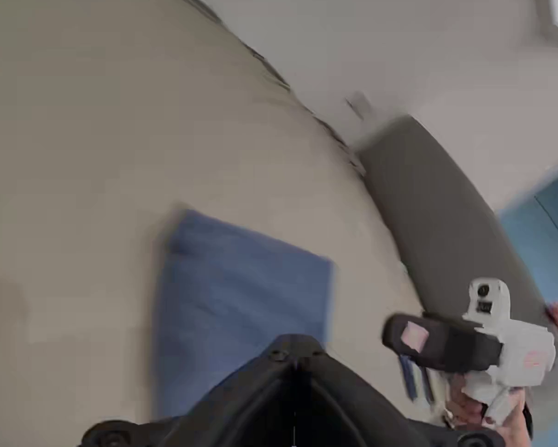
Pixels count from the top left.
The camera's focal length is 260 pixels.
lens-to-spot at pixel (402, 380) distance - 51.2 cm
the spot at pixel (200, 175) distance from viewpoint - 35.2 cm
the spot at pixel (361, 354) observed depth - 43.4 cm
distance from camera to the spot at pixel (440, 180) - 115.6 cm
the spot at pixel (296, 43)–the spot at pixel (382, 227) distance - 103.7 cm
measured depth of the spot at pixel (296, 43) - 111.6 cm
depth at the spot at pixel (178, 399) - 17.1 cm
